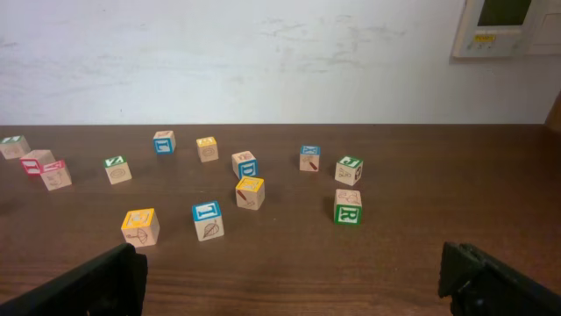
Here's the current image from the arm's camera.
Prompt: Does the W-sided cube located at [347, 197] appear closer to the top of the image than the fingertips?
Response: Yes

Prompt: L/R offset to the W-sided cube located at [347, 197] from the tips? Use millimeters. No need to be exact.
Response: Right by 82 millimeters

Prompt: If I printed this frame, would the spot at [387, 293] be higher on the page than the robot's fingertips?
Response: No

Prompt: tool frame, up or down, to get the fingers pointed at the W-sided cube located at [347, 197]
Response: Down

